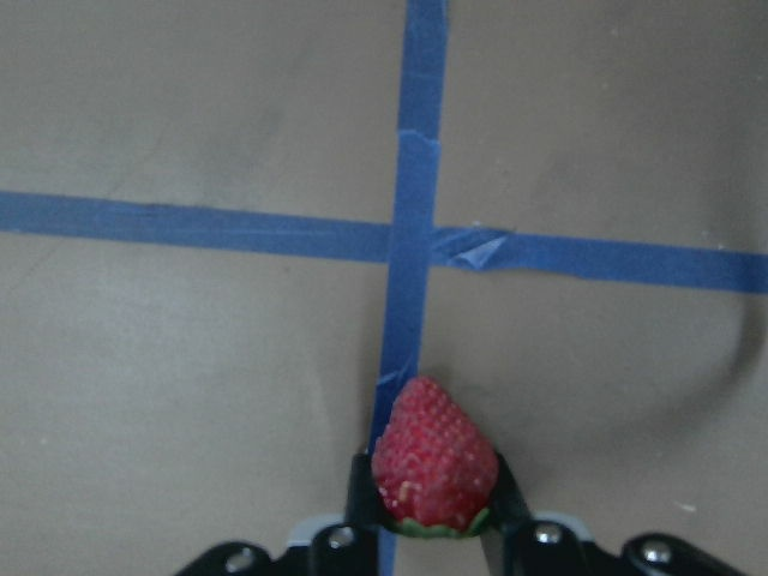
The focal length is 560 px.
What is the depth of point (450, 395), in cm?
14.6
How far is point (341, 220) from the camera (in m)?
0.137
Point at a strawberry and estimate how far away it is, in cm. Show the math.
Pixel: (433, 462)
Endpoints: (416, 535), (452, 401)
Size in pixels = √((452 - 416)² + (535 - 401)²) = 139 px
Physical size ≈ 3.1 cm
Depth = focal length × physical size / size in pixels = 560 × 3.1 / 139 = 12.5 cm
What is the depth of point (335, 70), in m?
0.129
